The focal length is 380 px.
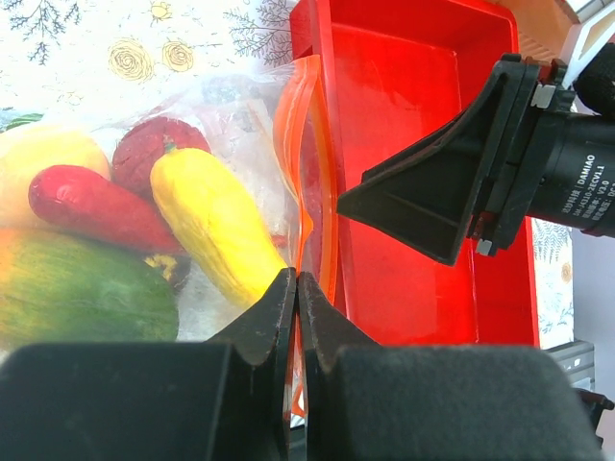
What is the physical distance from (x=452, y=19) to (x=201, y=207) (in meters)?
0.39

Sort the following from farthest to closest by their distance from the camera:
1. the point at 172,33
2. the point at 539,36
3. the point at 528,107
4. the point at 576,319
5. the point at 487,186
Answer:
the point at 576,319, the point at 539,36, the point at 172,33, the point at 487,186, the point at 528,107

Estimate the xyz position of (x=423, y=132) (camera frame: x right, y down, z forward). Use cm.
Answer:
(15.3, -12.6, 46.5)

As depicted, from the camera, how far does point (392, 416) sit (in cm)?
2.9

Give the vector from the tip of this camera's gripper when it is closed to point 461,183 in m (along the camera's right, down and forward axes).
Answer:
(0.083, -0.043, 0.040)

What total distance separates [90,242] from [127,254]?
2.2cm

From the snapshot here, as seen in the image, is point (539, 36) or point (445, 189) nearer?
point (445, 189)

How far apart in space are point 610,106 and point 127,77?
0.32 metres

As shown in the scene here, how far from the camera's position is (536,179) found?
17.2 centimetres

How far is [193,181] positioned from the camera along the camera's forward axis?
0.21 metres

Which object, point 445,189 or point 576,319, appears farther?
point 576,319

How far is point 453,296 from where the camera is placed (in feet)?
1.61

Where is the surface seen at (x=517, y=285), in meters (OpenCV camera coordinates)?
(0.270, 0.064, 0.464)

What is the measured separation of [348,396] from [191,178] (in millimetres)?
201

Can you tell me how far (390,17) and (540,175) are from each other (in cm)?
31.5

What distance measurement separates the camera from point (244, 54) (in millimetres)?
352

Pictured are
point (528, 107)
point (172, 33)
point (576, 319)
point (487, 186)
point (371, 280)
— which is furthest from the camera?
point (576, 319)

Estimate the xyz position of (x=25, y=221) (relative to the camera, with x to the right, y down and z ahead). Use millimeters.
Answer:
(-163, -8, 221)

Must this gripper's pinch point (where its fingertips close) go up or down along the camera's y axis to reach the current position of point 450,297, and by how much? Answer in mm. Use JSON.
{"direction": "down", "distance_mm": 64}

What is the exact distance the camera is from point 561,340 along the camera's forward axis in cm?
64.4

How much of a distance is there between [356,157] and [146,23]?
0.23 m

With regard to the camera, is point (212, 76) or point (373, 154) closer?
point (212, 76)

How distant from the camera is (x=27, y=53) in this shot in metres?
0.27

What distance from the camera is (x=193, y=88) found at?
32.8cm

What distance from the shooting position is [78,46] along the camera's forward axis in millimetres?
283

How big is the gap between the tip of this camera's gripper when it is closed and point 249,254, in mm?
71

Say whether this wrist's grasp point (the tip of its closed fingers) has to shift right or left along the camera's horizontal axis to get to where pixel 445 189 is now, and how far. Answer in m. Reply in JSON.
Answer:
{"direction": "right", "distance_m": 0.077}
